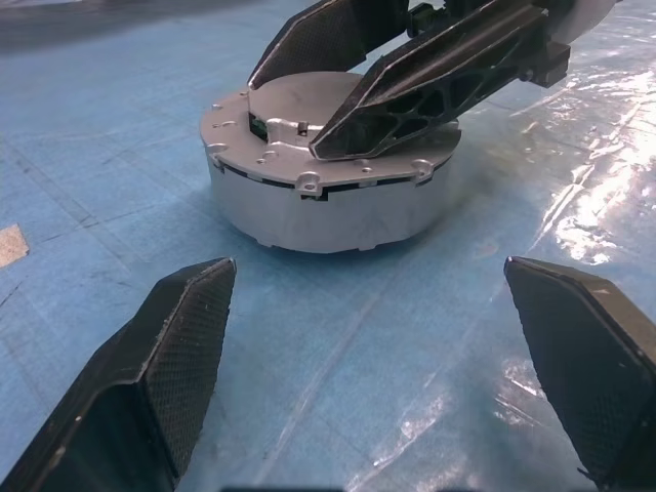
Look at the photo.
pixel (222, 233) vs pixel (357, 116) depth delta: 4.6 centimeters
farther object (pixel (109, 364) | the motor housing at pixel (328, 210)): The motor housing at pixel (328, 210)
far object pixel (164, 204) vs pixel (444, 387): Pixel (164, 204)
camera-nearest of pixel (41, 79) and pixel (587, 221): Pixel (587, 221)
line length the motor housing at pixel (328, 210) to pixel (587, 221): 11.5 centimeters
